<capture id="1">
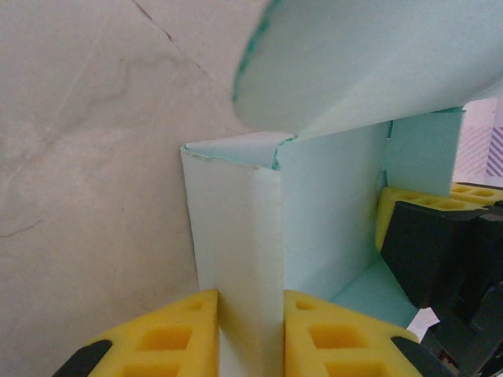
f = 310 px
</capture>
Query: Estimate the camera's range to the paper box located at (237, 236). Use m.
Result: It's roughly 0.079 m from the lens.
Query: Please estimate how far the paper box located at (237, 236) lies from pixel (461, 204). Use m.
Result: Straight line: 0.133 m.
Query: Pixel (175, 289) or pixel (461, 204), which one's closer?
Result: Pixel (175, 289) is the nearer one.
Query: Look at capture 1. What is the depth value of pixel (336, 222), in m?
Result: About 0.163 m.
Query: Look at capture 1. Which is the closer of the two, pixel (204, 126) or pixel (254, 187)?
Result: Pixel (254, 187) is closest.
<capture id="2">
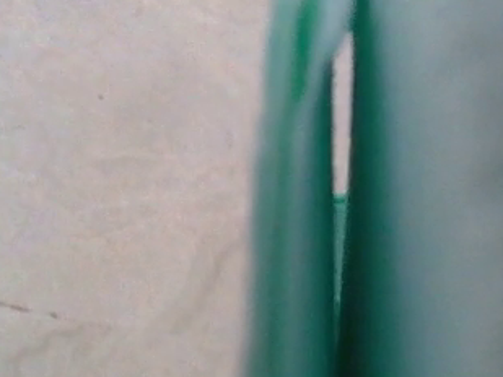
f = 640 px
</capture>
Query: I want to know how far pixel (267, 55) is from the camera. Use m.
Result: Roughly 0.256 m.
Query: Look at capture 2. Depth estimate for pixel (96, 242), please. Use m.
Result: Somewhere near 0.190 m.
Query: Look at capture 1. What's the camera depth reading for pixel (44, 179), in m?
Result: About 0.070 m.
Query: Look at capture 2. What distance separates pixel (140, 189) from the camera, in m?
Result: 0.205 m.
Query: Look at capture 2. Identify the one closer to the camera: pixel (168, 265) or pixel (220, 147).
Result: That would be pixel (168, 265).
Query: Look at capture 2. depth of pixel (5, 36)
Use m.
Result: Around 0.232 m.
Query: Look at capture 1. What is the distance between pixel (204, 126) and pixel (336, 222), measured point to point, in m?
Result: Close to 0.096 m.
